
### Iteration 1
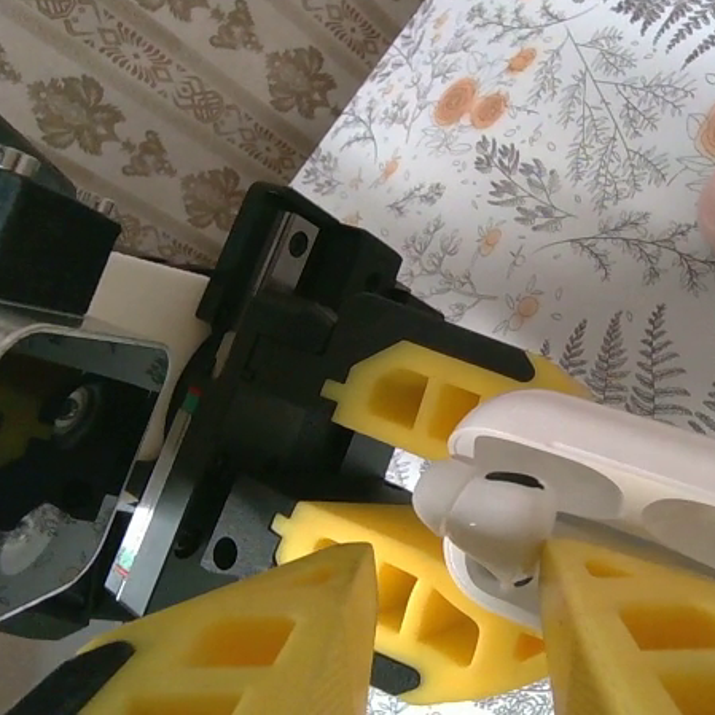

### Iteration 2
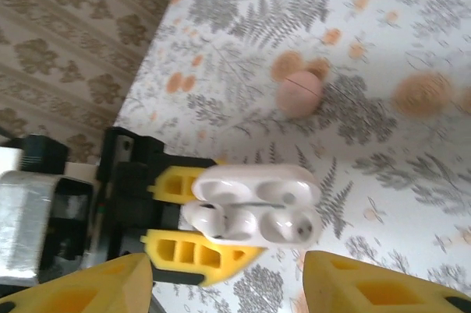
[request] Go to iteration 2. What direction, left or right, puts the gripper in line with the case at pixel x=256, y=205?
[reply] Right
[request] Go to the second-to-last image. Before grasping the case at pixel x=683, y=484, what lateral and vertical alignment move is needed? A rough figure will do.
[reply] Right 3 cm; up 2 cm
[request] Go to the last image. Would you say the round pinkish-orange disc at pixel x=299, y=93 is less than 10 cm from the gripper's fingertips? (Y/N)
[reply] N
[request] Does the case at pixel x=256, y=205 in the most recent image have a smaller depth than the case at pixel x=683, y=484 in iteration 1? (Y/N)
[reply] N
